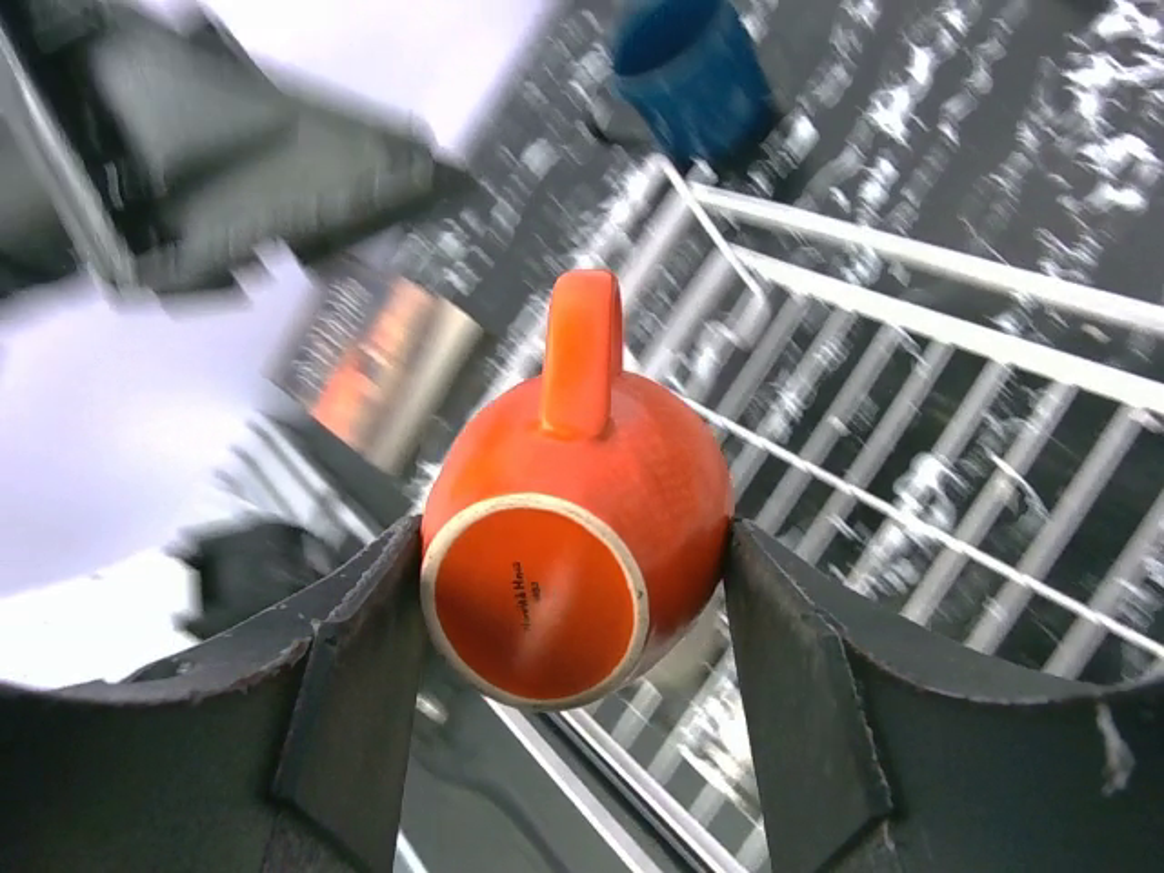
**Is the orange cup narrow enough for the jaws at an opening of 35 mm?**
No.

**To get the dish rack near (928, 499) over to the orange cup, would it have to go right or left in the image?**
Left.

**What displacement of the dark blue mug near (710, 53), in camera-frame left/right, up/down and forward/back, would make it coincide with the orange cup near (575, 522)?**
76 mm left; 252 mm down; 325 mm back.

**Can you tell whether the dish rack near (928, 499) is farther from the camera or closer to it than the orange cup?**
Farther.

